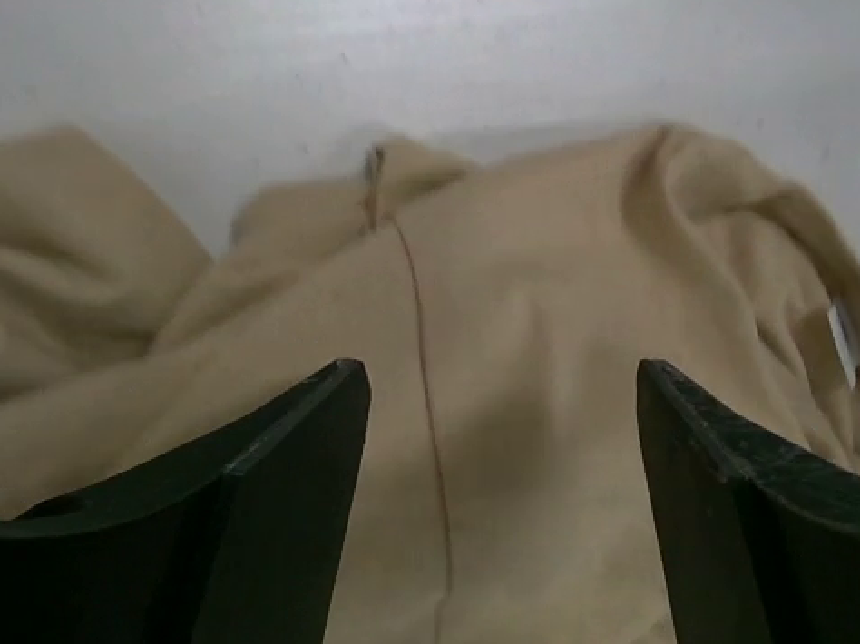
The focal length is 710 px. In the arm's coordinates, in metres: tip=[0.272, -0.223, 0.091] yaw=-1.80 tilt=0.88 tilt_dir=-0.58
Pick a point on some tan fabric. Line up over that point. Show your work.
Tan fabric: at (503, 294)
Spot straight below the gripper: (445, 345)
Gap right in the picture ~ 0.020 m
Gap up in the picture ~ 0.012 m
Picture right, in the arm's axes = (cos(yaw), sin(yaw)) = (cos(-1.80), sin(-1.80)) = (-0.227, -0.974)
Picture up, in the arm's axes = (-sin(yaw), cos(yaw)) = (0.974, -0.227)
Move = gap right * picture right + gap up * picture up = 0.020 * (-0.227, -0.974) + 0.012 * (0.974, -0.227) = (0.007, -0.022) m
Goal = tip + move = (0.272, -0.223) + (0.007, -0.022) = (0.279, -0.245) m
Length of the move = sqrt(0.007**2 + (-0.022)**2) = 0.023 m
Lined up to begin with (within 0.02 m)? 0.023 >= 0.02, so no
